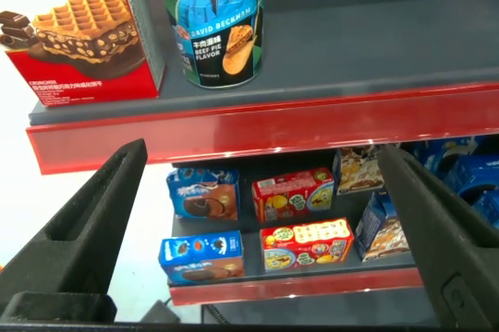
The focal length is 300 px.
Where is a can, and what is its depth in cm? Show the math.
Pixel: (216, 26)
Opposite edges: (176, 44), (261, 44)
Apparent span = 261 - 176 = 85 px
Real span ~ 6.4 cm
Depth = focal length * real span / apparent span = 300 * 6.4 / 85 = 22.6 cm
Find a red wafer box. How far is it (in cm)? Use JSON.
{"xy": [79, 44], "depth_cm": 20.5}
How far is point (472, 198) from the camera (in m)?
0.52
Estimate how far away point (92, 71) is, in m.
0.22
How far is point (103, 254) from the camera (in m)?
0.09
